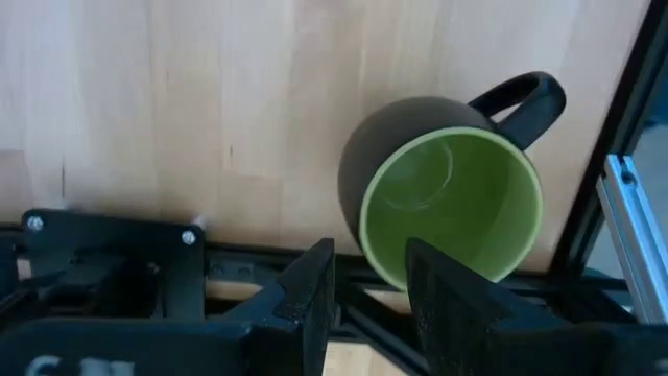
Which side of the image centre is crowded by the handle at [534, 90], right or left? right
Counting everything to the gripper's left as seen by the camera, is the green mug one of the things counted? no
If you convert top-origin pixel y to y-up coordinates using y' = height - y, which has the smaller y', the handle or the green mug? the green mug
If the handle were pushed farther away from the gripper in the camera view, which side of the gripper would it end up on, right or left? right
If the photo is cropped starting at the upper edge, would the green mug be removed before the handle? no
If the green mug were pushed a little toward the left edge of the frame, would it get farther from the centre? no
